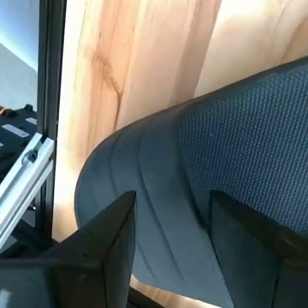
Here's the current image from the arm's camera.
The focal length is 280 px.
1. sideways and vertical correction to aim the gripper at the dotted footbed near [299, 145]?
right by 4.4 centimeters, then up by 2.3 centimeters
